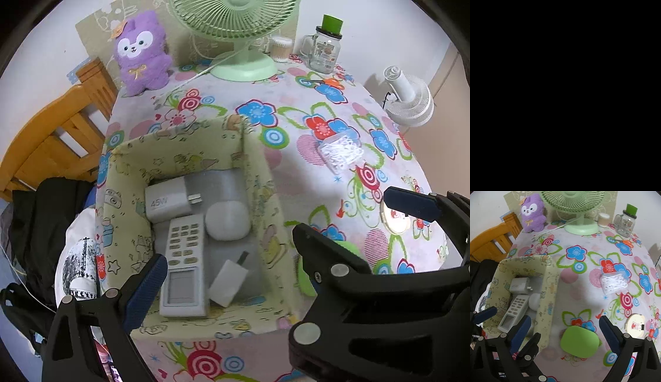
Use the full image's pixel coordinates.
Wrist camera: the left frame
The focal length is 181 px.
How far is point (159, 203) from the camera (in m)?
0.21
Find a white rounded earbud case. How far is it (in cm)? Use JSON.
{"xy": [228, 220], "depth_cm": 20.5}
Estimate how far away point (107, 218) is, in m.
0.14
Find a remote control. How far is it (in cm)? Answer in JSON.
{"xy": [183, 265], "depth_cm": 16.7}
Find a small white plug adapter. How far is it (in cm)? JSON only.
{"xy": [229, 282], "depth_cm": 16.6}
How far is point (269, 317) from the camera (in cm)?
11.8
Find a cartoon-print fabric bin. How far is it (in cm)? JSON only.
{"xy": [265, 203], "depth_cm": 14.8}
